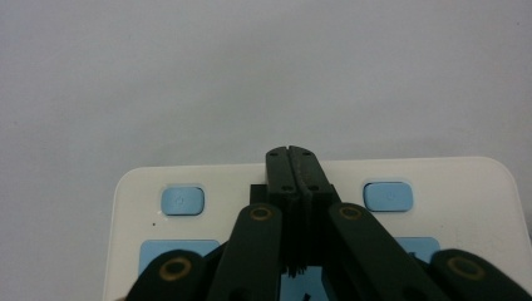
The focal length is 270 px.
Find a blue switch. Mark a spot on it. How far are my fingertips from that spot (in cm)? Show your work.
Where the fingertips would meet: at (289, 168), depth ≈ 11.4 cm
Blue switch: at (388, 197), depth ≈ 11.0 cm
Forward = object depth - fingertip depth = 11.0 - 11.4 = -0.4 cm
Right of the fingertips ≈ 4.0 cm
Down from the fingertips ≈ 1.1 cm
Distance = sqrt(forward^2 + right^2 + down^2) = sqrt((-0.4)^2 + 4.0^2 + 1.1^2) = 4.2 cm
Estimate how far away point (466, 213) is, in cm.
10.8
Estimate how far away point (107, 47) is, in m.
0.174
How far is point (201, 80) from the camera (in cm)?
16.3
